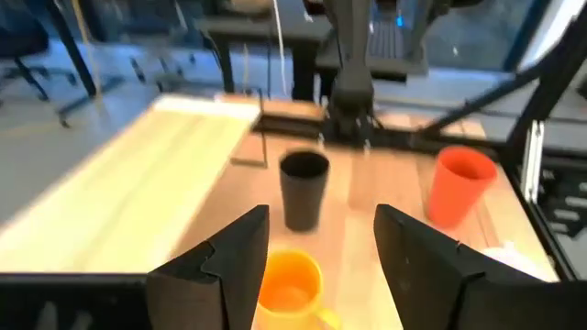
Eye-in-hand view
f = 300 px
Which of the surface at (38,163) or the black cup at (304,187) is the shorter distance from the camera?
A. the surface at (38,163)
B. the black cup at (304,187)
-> B
